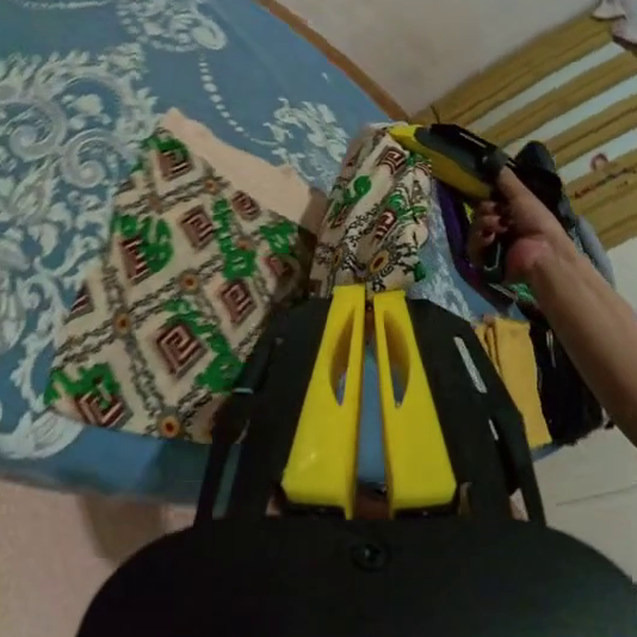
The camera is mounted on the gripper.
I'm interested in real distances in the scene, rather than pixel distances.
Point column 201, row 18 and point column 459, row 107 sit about 347.5 centimetres from each other.
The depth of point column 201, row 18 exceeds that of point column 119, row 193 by 23.8 centimetres.
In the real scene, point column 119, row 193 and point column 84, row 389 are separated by 28.0 centimetres, point to point.
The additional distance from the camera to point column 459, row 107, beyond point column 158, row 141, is 261.8 centimetres.
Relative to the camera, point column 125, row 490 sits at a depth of 34.5 centimetres.
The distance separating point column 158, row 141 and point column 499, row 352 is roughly 113.8 centimetres.
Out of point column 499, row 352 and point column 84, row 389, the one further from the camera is point column 499, row 352.
